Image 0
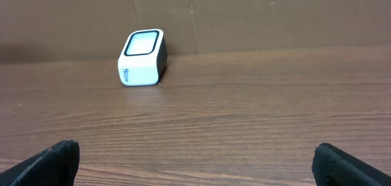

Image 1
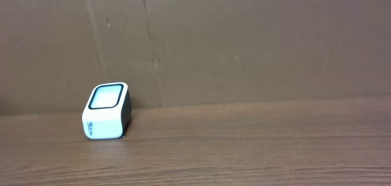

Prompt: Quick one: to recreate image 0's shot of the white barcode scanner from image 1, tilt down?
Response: Yes.

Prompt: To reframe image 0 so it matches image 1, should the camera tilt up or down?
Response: Up.

